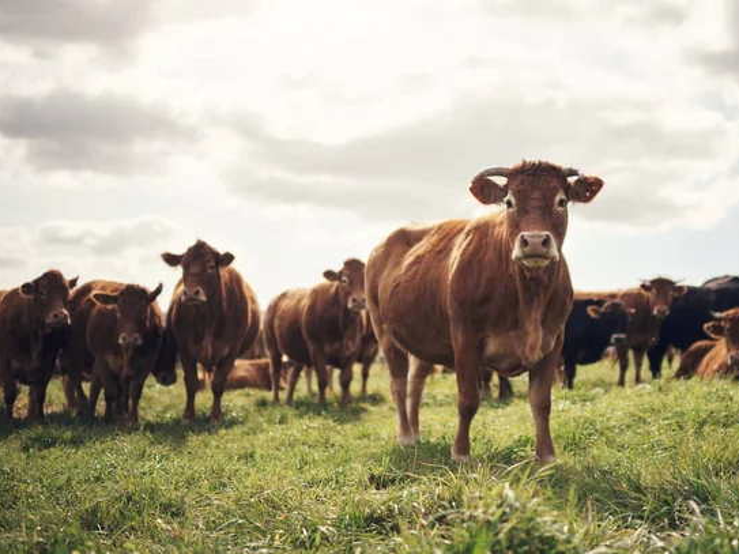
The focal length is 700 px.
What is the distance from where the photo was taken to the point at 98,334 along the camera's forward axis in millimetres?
11695

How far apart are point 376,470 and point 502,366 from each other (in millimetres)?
1589

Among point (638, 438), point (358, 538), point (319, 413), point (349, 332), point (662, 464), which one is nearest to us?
point (358, 538)

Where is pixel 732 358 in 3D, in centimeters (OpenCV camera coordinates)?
(640, 144, 1247)

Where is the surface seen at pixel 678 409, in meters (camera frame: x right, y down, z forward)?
(3.61, 1.54, 8.27)

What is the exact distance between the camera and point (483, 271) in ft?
21.5

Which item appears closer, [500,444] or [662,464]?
[662,464]

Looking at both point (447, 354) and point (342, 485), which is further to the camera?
point (447, 354)

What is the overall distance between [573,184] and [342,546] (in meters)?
3.82

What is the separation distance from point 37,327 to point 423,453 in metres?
7.53

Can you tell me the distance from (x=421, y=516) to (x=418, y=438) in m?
4.05

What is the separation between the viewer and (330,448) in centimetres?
806

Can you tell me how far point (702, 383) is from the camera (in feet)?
37.0

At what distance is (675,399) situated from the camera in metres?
9.26

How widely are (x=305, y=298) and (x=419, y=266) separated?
837 centimetres

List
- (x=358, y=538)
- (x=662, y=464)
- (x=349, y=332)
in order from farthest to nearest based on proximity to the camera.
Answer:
1. (x=349, y=332)
2. (x=662, y=464)
3. (x=358, y=538)

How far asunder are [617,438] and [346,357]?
7.63 m

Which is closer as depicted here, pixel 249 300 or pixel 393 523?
pixel 393 523

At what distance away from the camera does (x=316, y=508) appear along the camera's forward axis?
4.86 meters

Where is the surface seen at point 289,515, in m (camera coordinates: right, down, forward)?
(-0.54, 1.61, 4.75)

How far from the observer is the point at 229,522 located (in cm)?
472

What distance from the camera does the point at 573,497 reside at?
3.86m

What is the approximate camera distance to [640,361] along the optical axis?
55.3ft
